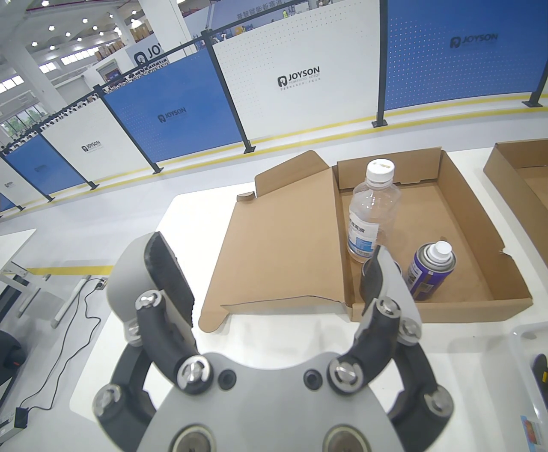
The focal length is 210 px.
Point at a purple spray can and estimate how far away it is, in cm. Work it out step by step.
Position in the image: (430, 269)
Opposite edges: (413, 256), (442, 281)
Span in pixels = √((442 − 413)² + (281 − 256)²) = 38 px
Real span ≈ 4.5 cm
Distance = focal length × real span / span in pixels = 210 × 4.5 / 38 = 24.9 cm
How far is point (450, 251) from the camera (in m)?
0.22
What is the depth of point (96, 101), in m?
2.26
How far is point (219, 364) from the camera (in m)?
0.06
